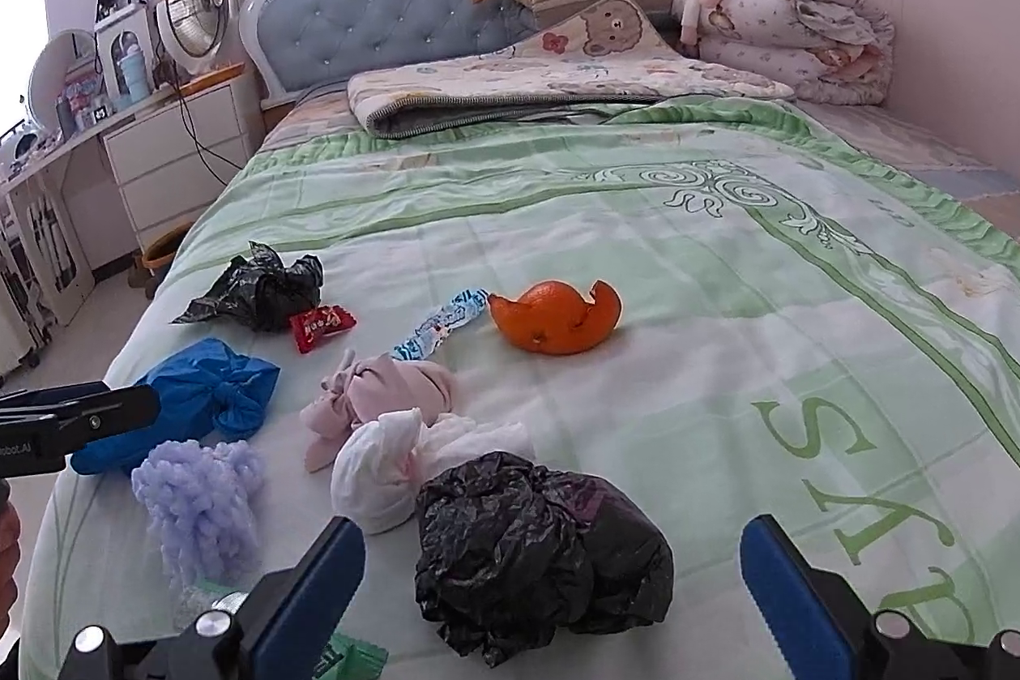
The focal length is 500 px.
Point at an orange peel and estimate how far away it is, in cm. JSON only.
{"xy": [556, 318], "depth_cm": 26.9}
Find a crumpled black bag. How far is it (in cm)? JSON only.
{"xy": [536, 551], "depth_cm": 13.3}
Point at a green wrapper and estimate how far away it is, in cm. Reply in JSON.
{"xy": [345, 665], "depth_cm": 13.6}
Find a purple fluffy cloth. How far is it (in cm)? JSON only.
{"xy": [202, 503], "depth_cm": 14.8}
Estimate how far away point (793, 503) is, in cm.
20.0
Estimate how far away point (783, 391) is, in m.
0.25
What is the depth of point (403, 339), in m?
0.29
